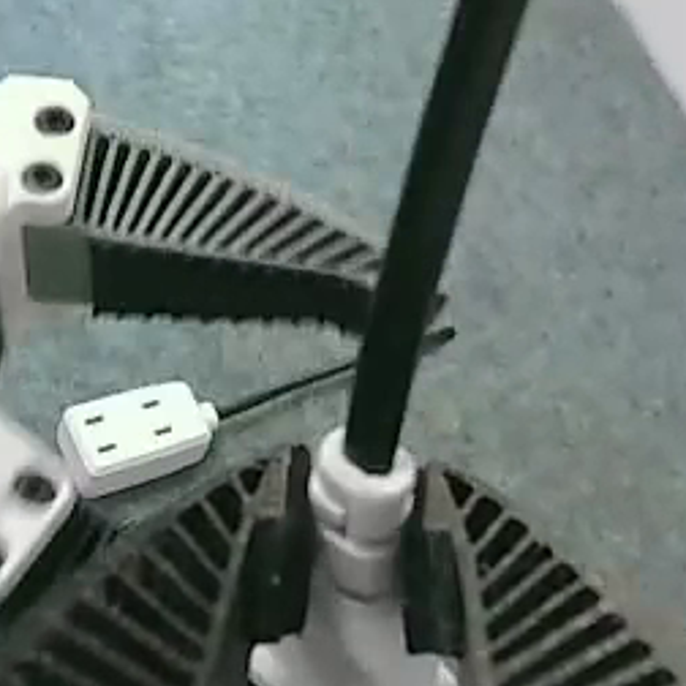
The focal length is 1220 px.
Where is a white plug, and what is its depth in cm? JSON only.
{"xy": [134, 436], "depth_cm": 44.3}
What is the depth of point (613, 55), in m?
0.749
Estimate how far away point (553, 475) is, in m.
0.526
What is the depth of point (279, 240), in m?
0.192
